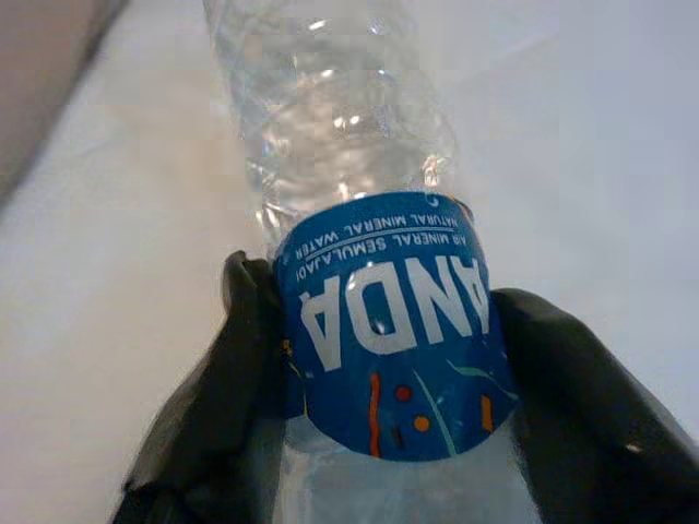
<question>Say the depth of the point at x=475, y=437. Report lengths in meters.</question>
<answer>0.074</answer>
<question>Based on this photo, what's the distance between the point at x=501, y=329 and the point at x=414, y=240 in meters?</question>
<answer>0.024</answer>
<question>Say how far the point at x=179, y=262 is from the point at x=592, y=218. Report lengths in meters.</question>
<answer>0.146</answer>
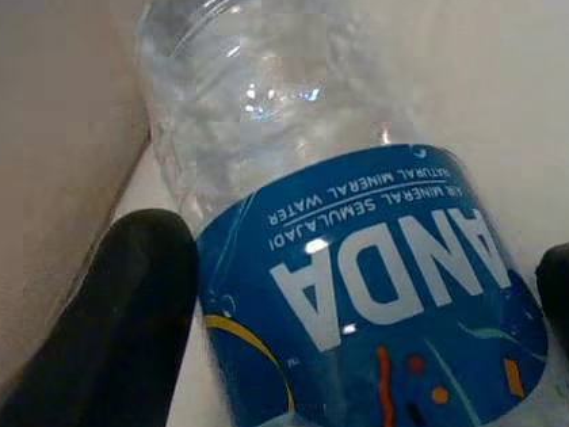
<question>Say the depth of the point at x=268, y=297. Report lengths in meters.</question>
<answer>0.084</answer>
<question>Based on this photo, what's the distance between the point at x=205, y=95 and the point at x=115, y=350 in meters?</question>
<answer>0.065</answer>
<question>Say how far the point at x=122, y=354 is from the point at x=454, y=191. Report lengths in meters.</question>
<answer>0.056</answer>
